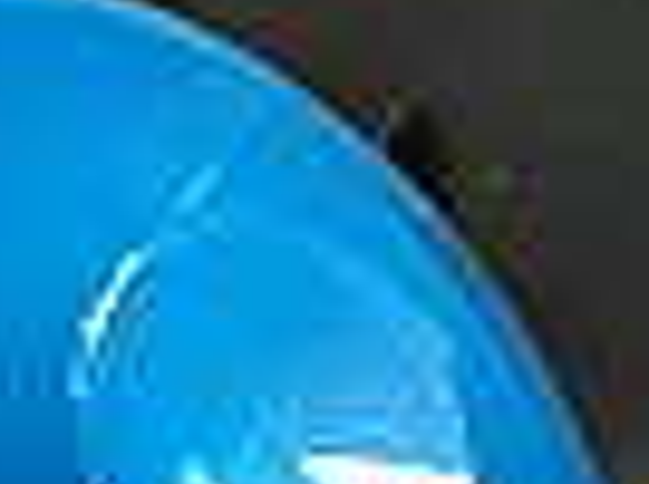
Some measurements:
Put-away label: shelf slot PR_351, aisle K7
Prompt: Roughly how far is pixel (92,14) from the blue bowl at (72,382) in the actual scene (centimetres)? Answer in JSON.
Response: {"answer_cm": 9.8}

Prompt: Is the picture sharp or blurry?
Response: The picture is blurry and low in resolution.

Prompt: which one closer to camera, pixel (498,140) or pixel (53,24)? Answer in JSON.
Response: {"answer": "pixel (53,24)"}

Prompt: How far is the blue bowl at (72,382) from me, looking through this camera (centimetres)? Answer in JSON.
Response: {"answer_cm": 20.8}

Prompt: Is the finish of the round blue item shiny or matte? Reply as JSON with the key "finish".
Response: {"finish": "shiny"}

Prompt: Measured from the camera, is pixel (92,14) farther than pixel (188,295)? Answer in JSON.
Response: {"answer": false}

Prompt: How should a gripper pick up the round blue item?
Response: Gently pinch its rim

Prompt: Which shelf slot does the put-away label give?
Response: PR_351

